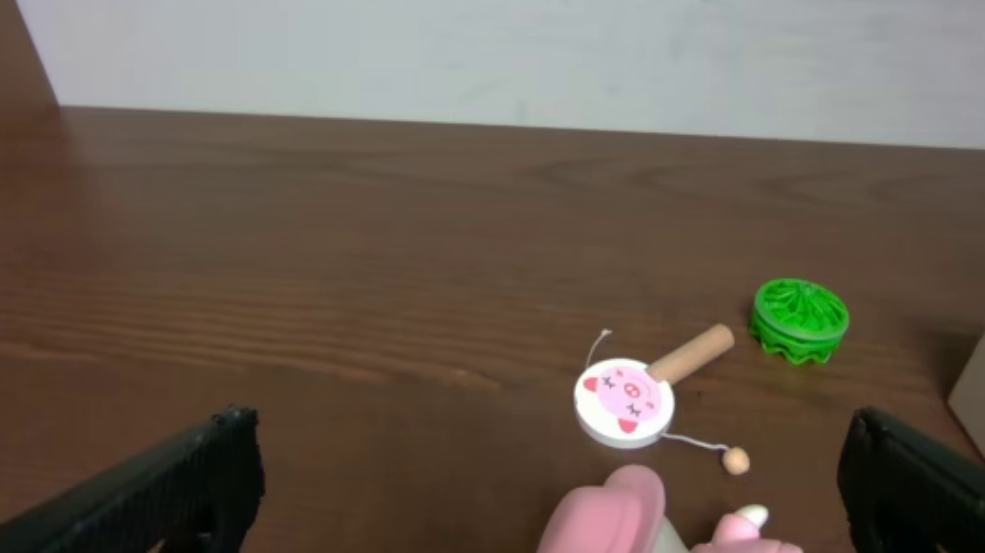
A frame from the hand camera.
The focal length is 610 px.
<question>To get the tool pointing straight at the pink toy near (x=606, y=527), which way do I go and by how much?
[A] right: 2.1 cm, then up: 10.5 cm
[B] left: 2.1 cm, then up: 10.5 cm
[C] left: 2.1 cm, then down: 10.5 cm
[D] right: 2.1 cm, then down: 10.5 cm</question>
<answer>[D]</answer>
<question>How far does the arm still need to advance before the fingertips are even with the wooden handle?
[A] 40.0 cm
[B] 79.1 cm
[C] 156.5 cm
[D] 20.2 cm</question>
<answer>[D]</answer>
<question>What's the distance from my viewpoint to the pink toy near (x=606, y=527)?
[A] 20.0 cm
[B] 11.0 cm</question>
<answer>[A]</answer>
<question>What is the lateral distance, with direction, from the gripper tips to the wooden handle?
[A] right: 9.2 cm
[B] left: 9.2 cm</question>
<answer>[A]</answer>
